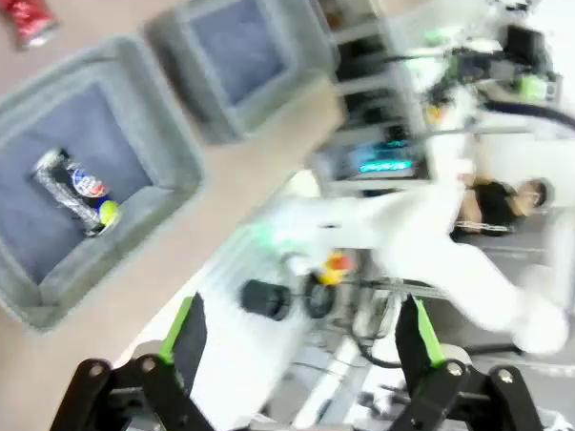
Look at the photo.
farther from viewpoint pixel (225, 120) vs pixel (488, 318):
Pixel (488, 318).
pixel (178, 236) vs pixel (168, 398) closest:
Pixel (168, 398).
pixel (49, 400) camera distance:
12.8 inches.
